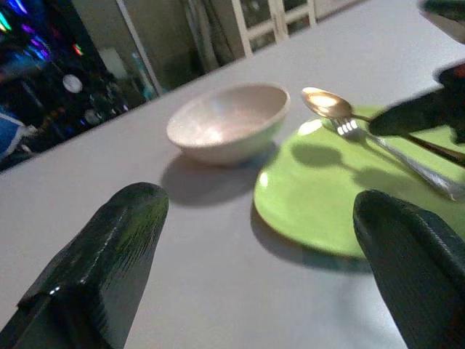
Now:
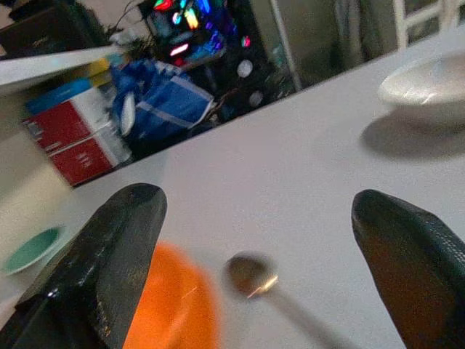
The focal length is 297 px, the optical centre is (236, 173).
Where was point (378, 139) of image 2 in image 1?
[179, 179]
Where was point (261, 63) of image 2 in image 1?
[97, 76]
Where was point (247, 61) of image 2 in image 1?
[71, 76]
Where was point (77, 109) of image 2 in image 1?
out of view
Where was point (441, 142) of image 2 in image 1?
[230, 182]
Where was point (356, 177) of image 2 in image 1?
hidden
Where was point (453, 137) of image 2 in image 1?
[241, 174]
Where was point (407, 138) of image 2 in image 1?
[204, 176]
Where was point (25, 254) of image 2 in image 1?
out of view
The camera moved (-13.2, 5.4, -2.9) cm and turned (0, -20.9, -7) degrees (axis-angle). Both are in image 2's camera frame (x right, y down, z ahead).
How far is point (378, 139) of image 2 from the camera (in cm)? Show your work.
Same point in image 1: (179, 179)
Lens distortion: small
With the camera's turn undone = (179, 179) rotated by (0, 20.9, 7) degrees = (288, 179)
Shift in x = 288 - 378 = -90 px
Pixels from centre = 288 - 236 = 52 px
Depth = (focal length * move right - pixels from centre * move ahead) / shift = (297 * (-13.2) - 52 * (-2.9)) / (-90) = (-3920.4 - (-150.8)) / (-90) = -3769.6 / (-90) = 41.9 cm
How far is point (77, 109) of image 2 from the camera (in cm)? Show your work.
Same point in image 1: out of view, so can't triangulate
Depth: about 75.7 cm
